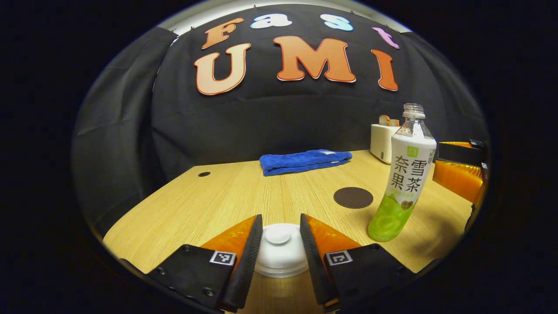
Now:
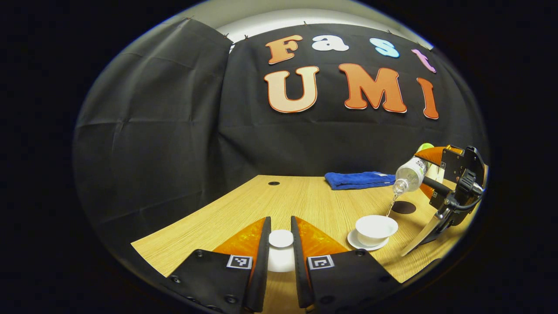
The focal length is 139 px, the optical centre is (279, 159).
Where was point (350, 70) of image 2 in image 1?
[286, 41]
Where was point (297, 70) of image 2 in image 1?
[227, 50]
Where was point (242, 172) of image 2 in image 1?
[179, 165]
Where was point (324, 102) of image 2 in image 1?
[255, 78]
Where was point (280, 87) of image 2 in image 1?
[208, 69]
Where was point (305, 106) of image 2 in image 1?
[232, 84]
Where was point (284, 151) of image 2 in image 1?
[214, 138]
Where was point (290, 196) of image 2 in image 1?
[212, 189]
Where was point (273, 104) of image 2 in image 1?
[200, 87]
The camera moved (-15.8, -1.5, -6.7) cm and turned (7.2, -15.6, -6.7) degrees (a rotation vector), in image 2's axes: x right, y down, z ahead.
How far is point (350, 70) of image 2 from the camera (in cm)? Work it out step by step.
Same point in image 1: (286, 41)
Lens distortion: too large to triangulate
Depth by eye ≈ 55.1 cm
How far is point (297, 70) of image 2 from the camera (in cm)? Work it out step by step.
Same point in image 1: (227, 50)
Lens distortion: too large to triangulate
Depth by eye ≈ 66.3 cm
